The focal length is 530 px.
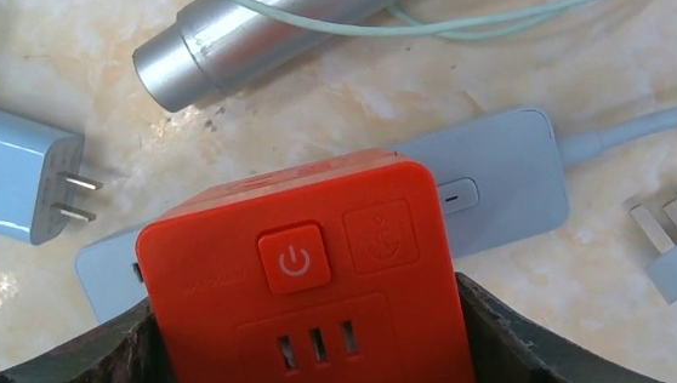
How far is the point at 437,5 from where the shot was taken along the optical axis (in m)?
0.19

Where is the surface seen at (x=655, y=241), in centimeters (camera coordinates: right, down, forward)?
(11.9, 1.9, 19.4)

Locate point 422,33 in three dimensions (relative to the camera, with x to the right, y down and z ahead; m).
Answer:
(0.030, -0.056, 0.187)

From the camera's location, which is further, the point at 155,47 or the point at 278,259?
the point at 155,47

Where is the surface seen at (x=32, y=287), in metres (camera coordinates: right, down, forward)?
(-0.129, 0.041, 0.219)

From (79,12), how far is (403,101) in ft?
0.41

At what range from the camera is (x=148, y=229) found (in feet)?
0.32

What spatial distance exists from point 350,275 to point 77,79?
15.7 cm

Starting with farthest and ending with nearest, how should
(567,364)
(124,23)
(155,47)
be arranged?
(124,23) > (155,47) > (567,364)

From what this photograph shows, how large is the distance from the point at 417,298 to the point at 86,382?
0.06 m

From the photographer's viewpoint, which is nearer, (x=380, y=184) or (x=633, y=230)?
(x=380, y=184)

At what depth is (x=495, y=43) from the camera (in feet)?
0.64

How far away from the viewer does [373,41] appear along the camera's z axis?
0.641 ft

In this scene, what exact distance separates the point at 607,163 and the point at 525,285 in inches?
2.23

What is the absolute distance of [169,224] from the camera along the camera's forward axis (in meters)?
0.10

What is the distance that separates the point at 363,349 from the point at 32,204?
0.14m

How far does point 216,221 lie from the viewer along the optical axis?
0.318ft

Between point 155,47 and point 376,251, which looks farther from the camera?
point 155,47

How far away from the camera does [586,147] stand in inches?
7.59

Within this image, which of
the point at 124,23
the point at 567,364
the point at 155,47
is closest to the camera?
the point at 567,364

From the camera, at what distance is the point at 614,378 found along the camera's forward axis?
0.08 meters

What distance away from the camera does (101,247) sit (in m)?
0.19

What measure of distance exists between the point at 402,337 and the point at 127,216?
0.15 metres
